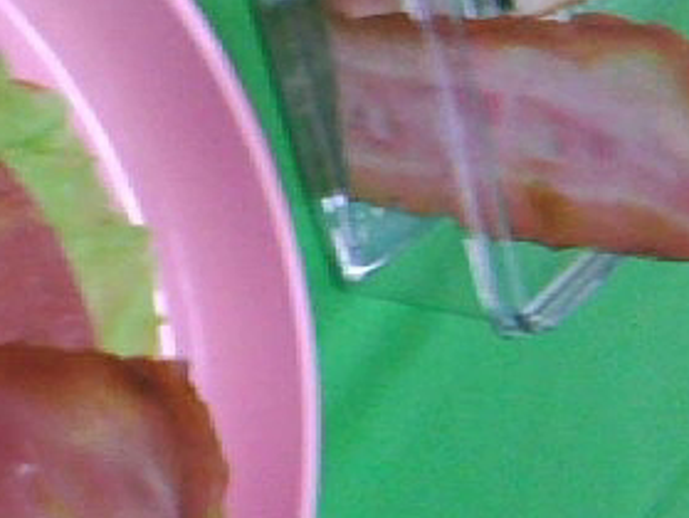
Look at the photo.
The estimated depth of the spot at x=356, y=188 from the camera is 27 cm.
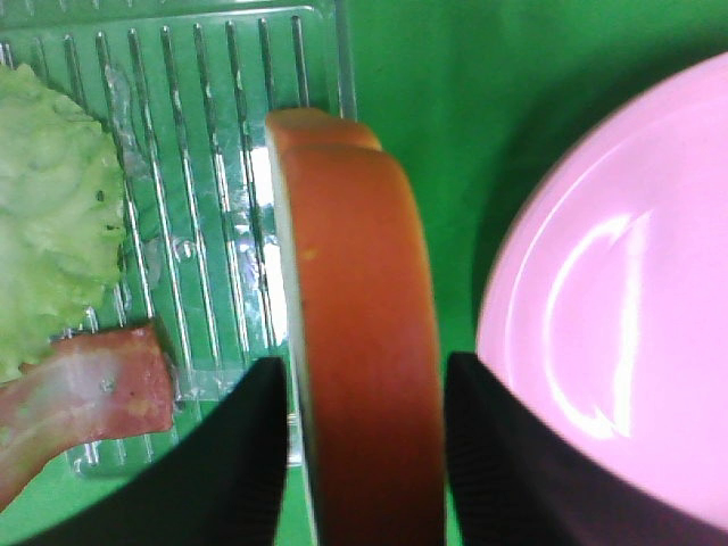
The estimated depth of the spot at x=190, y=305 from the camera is 21 cm.
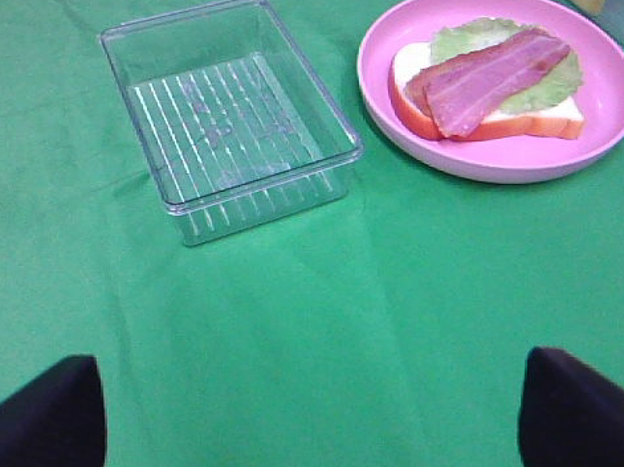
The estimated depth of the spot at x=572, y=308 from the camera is 41 cm.
